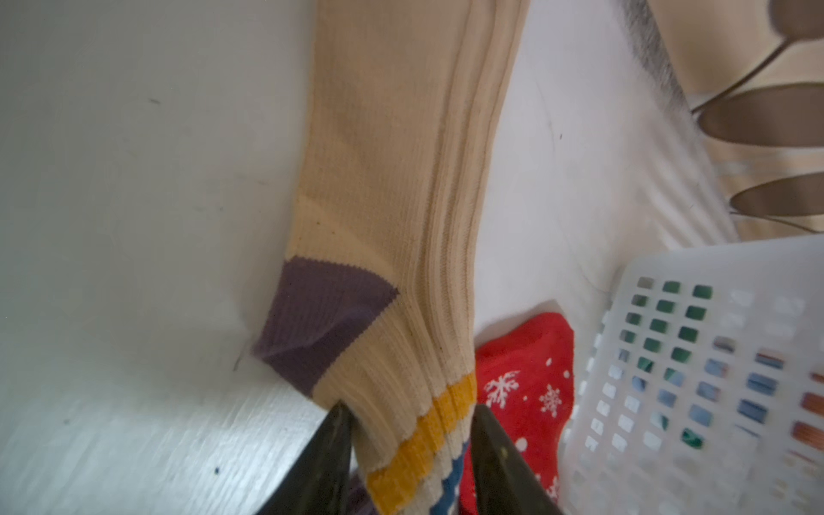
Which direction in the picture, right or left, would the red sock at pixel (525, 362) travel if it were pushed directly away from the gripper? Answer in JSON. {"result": "right"}
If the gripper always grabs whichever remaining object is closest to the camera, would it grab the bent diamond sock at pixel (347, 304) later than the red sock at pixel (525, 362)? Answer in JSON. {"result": "no"}
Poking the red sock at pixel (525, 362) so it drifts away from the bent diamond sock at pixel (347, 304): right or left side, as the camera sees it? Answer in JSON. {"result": "left"}
